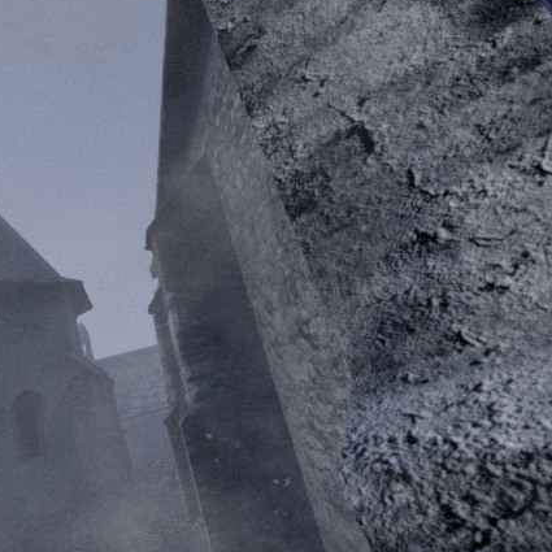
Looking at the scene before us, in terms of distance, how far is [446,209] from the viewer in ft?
2.73

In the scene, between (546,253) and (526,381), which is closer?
(526,381)

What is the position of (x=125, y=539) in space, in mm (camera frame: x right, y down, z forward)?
(-3026, 5136, 8489)

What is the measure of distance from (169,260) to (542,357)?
5.24 metres

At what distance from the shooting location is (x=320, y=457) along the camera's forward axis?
4.69m

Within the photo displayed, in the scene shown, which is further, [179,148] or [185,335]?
[179,148]

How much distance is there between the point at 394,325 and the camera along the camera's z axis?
0.88m

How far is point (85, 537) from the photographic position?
386 inches

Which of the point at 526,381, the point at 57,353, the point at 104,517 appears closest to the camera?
the point at 526,381

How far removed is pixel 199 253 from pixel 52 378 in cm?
956

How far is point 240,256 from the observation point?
18.8ft

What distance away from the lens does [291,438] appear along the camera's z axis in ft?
17.7

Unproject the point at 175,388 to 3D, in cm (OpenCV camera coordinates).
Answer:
(-225, 243, 924)

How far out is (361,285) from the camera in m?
0.91

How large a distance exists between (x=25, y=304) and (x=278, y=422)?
35.0ft

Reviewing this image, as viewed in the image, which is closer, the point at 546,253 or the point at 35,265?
the point at 546,253

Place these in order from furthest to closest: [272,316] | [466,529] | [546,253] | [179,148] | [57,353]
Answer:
[57,353], [179,148], [272,316], [546,253], [466,529]

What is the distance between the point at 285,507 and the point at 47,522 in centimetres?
945

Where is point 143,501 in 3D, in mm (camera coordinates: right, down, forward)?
(-3638, 6001, 11538)

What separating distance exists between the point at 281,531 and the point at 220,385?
1.70 meters

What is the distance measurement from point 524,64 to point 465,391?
1.90ft

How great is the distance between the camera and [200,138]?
20.8ft

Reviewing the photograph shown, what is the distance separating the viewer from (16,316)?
1209 centimetres
